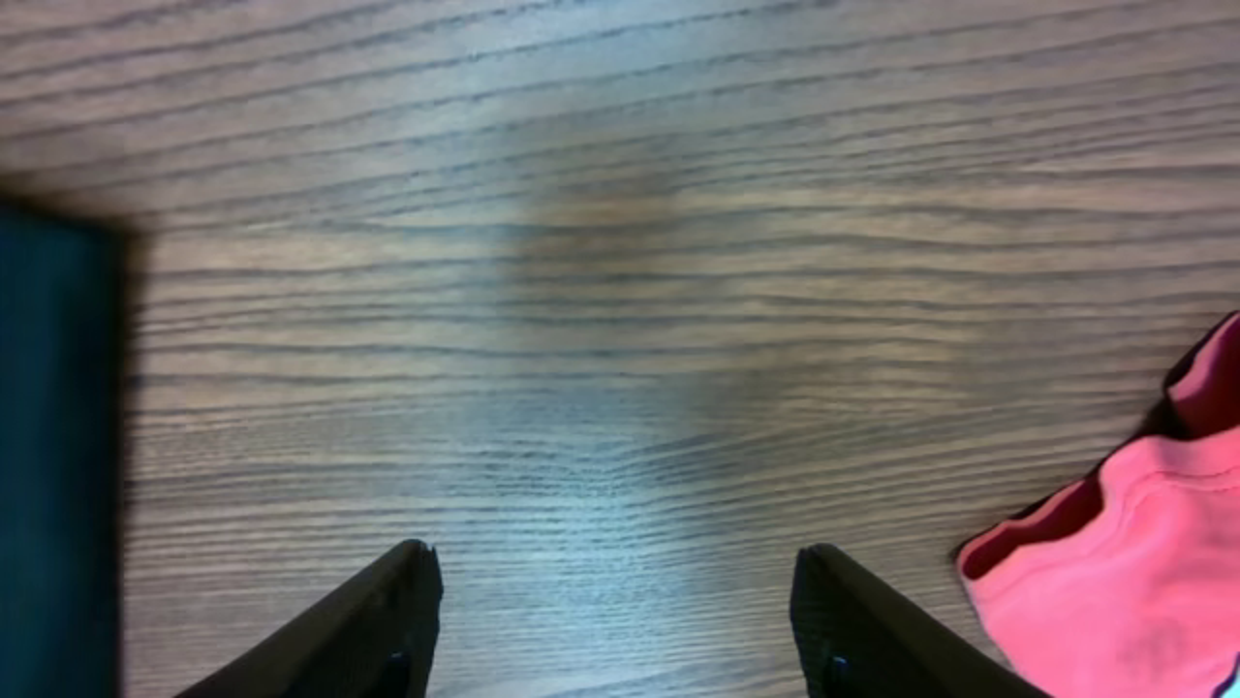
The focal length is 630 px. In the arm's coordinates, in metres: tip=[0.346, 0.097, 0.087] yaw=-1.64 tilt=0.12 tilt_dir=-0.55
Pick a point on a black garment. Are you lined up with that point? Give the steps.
Black garment: pixel (62, 260)
Spot straight below the gripper: (597, 363)
Error right in the picture ≈ -0.145 m
Error up in the picture ≈ 0.032 m
Picture right, in the arm's axes = (cos(yaw), sin(yaw)) = (cos(-1.64), sin(-1.64)) = (-0.069, -0.998)
Picture up, in the arm's axes = (-sin(yaw), cos(yaw)) = (0.998, -0.069)
Move = error right * picture right + error up * picture up = -0.145 * (-0.069, -0.998) + 0.032 * (0.998, -0.069) = (0.042, 0.143) m
New position = tip + move = (0.346, 0.097) + (0.042, 0.143) = (0.388, 0.240) m
Distance to move = sqrt(0.042^2 + 0.143^2) = 0.149 m
Lined up (within 0.02 m)? 0.149 >= 0.02, so no
